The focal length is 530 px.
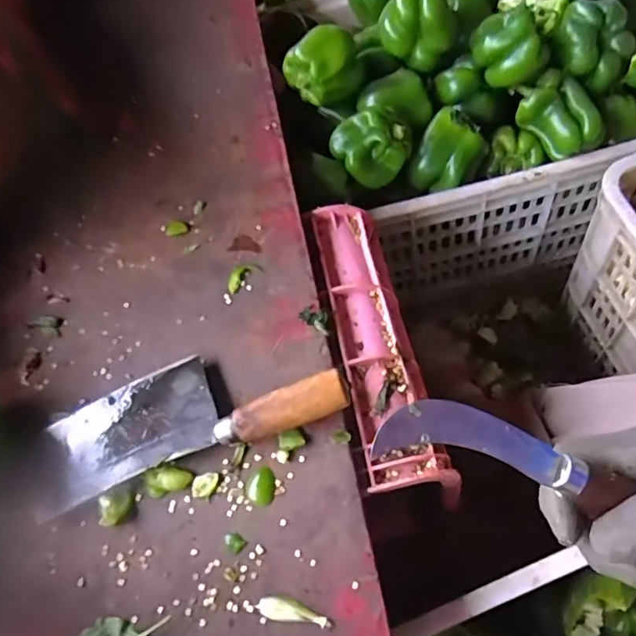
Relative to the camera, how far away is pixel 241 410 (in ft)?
1.30

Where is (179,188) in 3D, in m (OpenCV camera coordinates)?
(-0.129, -0.121, 0.547)

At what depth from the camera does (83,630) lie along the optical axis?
0.37m

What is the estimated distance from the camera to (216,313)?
18.67 inches

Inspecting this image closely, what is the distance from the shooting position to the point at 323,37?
0.56 m

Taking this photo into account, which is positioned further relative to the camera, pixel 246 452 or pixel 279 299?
pixel 279 299

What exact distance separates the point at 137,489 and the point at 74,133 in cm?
36.3

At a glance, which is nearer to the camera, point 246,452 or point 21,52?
point 246,452

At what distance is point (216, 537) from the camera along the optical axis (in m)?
0.39

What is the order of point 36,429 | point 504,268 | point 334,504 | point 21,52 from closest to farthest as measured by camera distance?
point 334,504 → point 36,429 → point 21,52 → point 504,268

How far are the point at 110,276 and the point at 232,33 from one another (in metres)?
0.31

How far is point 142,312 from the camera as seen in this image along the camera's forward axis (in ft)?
1.61

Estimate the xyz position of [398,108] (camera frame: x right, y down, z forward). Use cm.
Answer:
(8.9, -21.8, 57.9)

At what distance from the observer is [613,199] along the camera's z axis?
1.719 feet

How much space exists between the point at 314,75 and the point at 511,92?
0.21 meters

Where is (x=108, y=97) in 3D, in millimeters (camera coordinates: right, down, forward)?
(-212, -225, 610)

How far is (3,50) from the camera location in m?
0.52

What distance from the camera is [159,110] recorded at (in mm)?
604

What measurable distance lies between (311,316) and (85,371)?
0.20m

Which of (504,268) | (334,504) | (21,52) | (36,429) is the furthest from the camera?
(504,268)

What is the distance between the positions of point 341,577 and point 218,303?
249 mm

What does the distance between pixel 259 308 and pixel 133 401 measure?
0.414 feet

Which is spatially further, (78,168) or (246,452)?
(78,168)
